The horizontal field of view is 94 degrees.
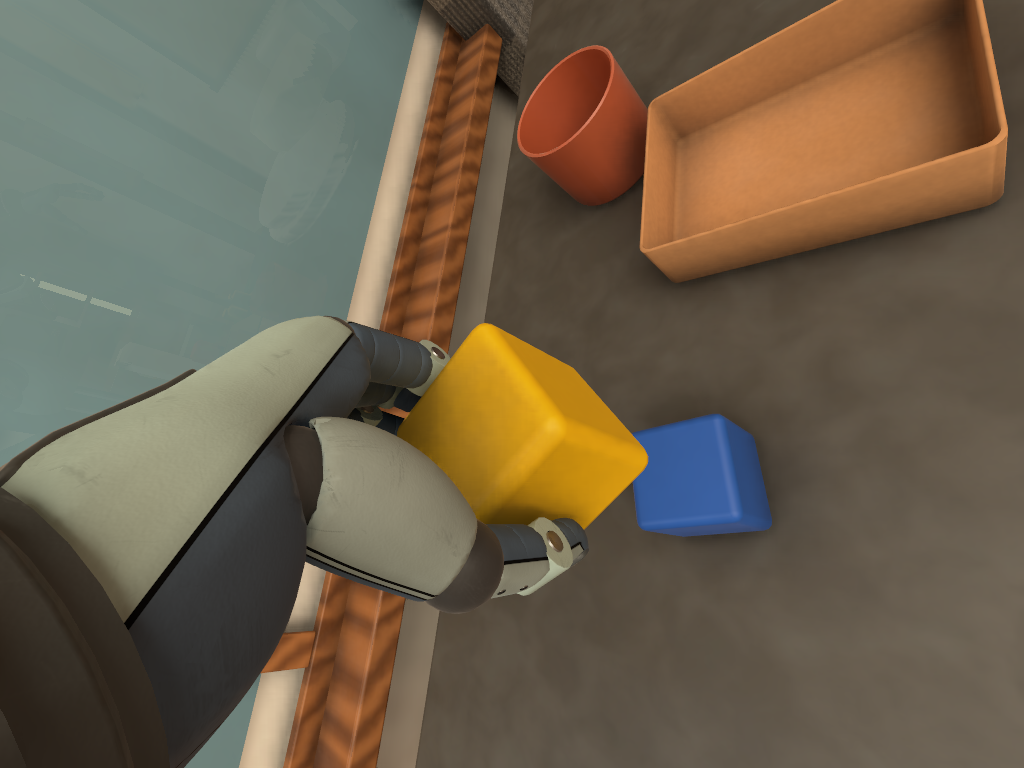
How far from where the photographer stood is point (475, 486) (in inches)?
4.76

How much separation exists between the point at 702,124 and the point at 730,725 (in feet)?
1.503

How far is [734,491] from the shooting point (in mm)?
267

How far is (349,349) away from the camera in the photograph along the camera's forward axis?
0.106 m

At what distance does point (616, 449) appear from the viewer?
5.06 inches

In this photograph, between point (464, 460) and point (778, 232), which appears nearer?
point (464, 460)

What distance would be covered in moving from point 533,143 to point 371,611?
554 millimetres

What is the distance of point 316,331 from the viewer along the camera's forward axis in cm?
10.3

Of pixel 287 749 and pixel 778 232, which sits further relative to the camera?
pixel 287 749

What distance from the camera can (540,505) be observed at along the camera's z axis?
12.7cm

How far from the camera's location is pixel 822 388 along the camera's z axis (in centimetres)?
30.9

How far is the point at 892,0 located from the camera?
1.020 feet

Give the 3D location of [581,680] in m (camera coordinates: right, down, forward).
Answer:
(0.053, 0.225, 0.361)

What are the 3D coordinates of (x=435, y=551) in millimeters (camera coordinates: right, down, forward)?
(-14, 30, 84)

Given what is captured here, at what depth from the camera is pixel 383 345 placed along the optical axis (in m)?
0.128

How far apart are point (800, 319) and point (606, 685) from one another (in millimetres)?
296

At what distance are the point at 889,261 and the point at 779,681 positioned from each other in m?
0.268

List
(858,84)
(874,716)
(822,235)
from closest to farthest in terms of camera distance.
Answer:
(874,716) < (822,235) < (858,84)

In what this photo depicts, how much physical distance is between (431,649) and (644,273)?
63.1cm

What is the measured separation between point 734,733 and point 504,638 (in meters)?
0.194

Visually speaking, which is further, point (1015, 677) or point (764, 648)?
point (764, 648)

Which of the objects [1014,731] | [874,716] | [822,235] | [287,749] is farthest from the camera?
[287,749]

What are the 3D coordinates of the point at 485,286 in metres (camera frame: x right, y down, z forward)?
(-0.049, -0.182, 0.887)
